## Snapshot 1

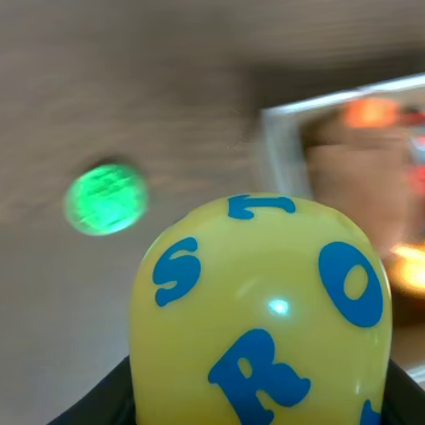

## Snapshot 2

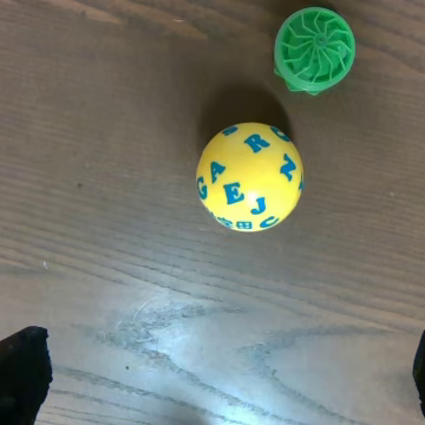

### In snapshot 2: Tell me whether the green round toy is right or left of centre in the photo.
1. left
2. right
2.

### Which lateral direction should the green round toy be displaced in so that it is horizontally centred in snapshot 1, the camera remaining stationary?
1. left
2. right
2.

